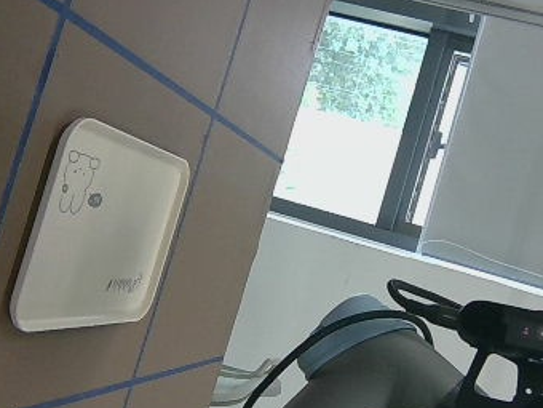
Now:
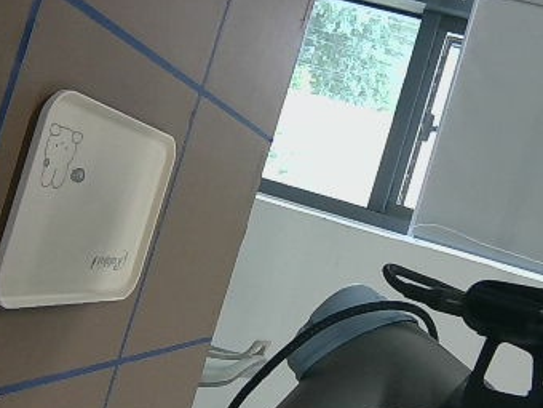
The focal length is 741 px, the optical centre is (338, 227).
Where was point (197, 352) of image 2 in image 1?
[208, 372]
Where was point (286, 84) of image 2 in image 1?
[296, 106]
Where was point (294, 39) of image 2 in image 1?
[304, 62]
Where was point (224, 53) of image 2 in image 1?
[236, 77]
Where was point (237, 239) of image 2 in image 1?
[248, 259]
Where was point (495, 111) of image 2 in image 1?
[503, 128]
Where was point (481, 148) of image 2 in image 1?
[489, 165]
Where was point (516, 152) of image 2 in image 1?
[524, 170]
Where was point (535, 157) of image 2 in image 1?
out of view
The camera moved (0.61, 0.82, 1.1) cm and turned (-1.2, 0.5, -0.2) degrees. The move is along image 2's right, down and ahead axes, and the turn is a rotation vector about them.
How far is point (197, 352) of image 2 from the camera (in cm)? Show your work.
Same point in image 1: (208, 372)
Lens distortion: small
Without the rotation = (208, 372) rotated by (1.2, -0.5, 0.2) degrees = (201, 356)
Shift in x = 201 − 197 = 4 px, too small to triangulate
Depth by eye ≈ 133.9 cm
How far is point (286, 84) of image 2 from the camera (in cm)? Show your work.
Same point in image 1: (296, 106)
Lens distortion: small
Without the rotation = (296, 106) rotated by (1.2, -0.5, 0.2) degrees = (290, 90)
Shift in y = 90 − 84 = 6 px, too small to triangulate
Depth by eye ≈ 138.8 cm
